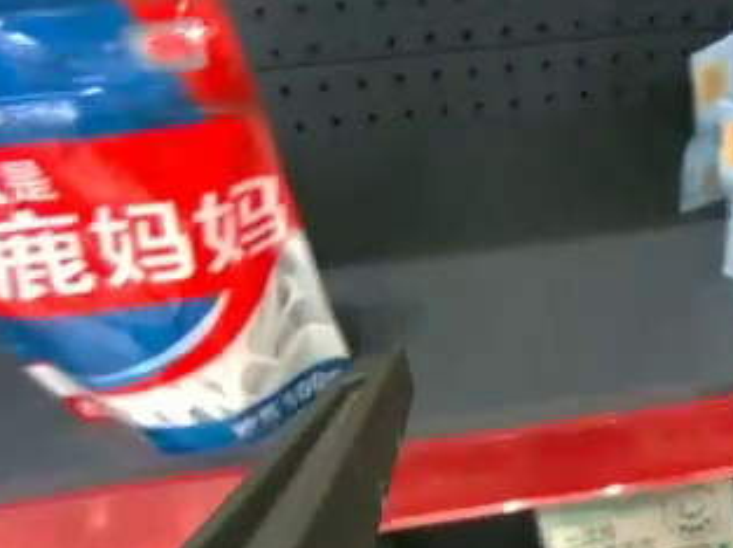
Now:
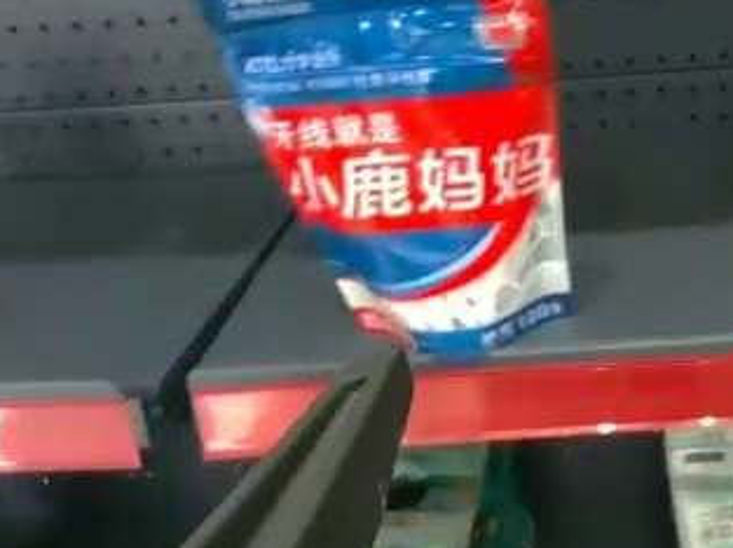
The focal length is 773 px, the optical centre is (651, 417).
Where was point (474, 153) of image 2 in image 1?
[168, 210]
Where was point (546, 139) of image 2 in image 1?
[271, 182]
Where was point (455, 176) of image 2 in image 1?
[148, 240]
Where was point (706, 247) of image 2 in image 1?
[526, 272]
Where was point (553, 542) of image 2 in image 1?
out of view
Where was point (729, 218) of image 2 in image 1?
[555, 232]
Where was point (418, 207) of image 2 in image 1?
[104, 281]
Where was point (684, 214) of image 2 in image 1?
[503, 227]
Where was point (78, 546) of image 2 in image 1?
out of view
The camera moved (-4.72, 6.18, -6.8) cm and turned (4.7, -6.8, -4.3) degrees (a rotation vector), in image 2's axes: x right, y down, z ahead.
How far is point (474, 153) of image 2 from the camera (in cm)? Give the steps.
Same point in image 1: (168, 210)
Lens distortion: small
Corrected for the turn = (168, 210) rotated by (-4.7, 6.8, 4.3) degrees = (308, 258)
Shift in x = 308 - 474 = -166 px
Pixels from centre = 308 - 651 = -343 px
Depth = (focal length × move right - pixels from centre × move ahead) / shift = (773 × (-4.72) - (-343) × (-6.8)) / (-166) = (-3648.56 - 2332.4) / (-166) = -5980.96 / (-166) = 36.0 cm
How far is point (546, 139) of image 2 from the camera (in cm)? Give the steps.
Same point in image 1: (271, 182)
Lens distortion: small
Corrected for the turn = (271, 182) rotated by (-4.7, 6.8, 4.3) degrees = (401, 237)
Shift in x = 401 - 546 = -145 px
Pixels from centre = 401 - 651 = -250 px
Depth = (focal length × move right - pixels from centre × move ahead) / shift = (773 × (-4.72) - (-250) × (-6.8)) / (-145) = (-3648.56 - 1700) / (-145) = -5348.56 / (-145) = 36.9 cm
